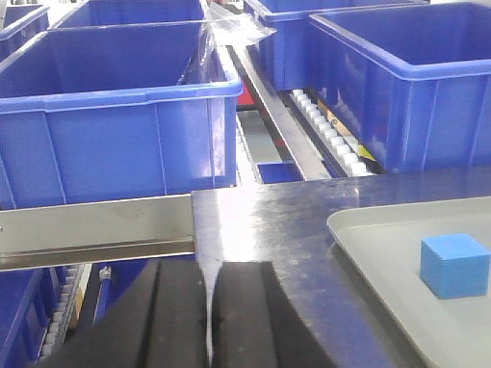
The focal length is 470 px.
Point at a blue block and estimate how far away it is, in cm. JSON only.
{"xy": [454, 265], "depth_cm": 34.7}
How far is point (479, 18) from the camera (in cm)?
95.4
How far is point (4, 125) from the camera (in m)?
0.583
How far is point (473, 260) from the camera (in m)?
0.346
